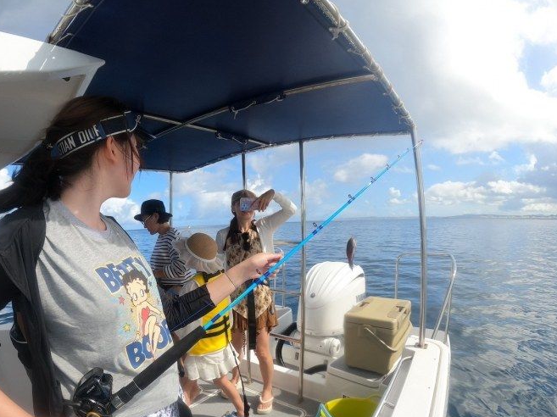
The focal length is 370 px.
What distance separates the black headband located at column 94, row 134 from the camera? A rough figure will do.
It's 27 inches away.
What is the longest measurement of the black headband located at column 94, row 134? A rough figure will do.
Maybe 7 inches.
